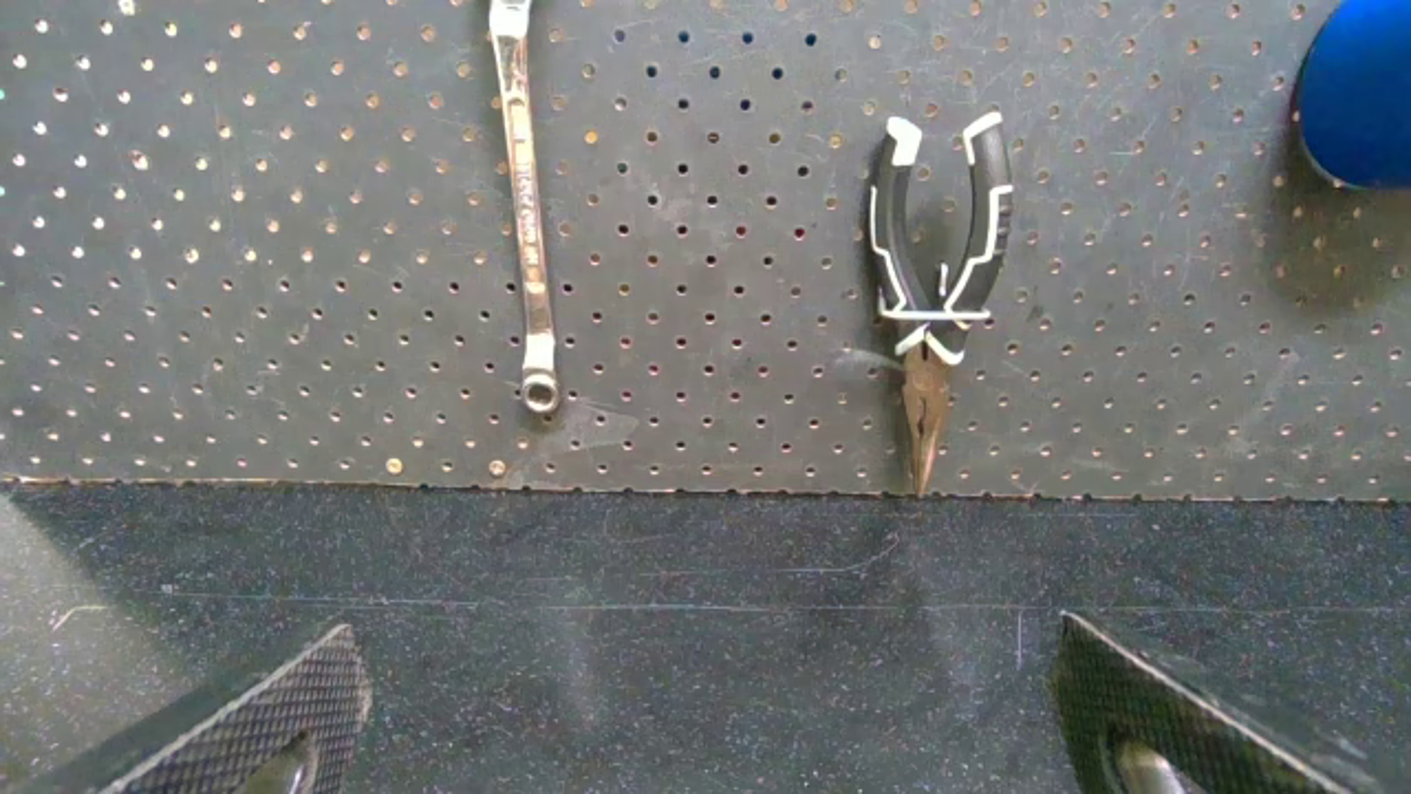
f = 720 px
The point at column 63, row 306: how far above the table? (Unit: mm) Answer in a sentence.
It's 92 mm up.
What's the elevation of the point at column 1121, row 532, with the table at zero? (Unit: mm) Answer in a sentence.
Its height is 0 mm.
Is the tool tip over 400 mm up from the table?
No.
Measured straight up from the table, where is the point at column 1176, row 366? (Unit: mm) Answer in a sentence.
It's 71 mm up.
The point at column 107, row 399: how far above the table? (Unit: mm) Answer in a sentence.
It's 46 mm up.
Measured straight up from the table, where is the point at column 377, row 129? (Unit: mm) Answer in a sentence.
Its height is 170 mm.
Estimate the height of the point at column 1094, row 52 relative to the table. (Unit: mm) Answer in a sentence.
It's 204 mm up.
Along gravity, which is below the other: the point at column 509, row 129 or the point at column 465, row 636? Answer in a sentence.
It's the point at column 465, row 636.
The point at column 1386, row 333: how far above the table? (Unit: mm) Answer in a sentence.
Its height is 89 mm.
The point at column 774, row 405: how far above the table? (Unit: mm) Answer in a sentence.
It's 48 mm up.
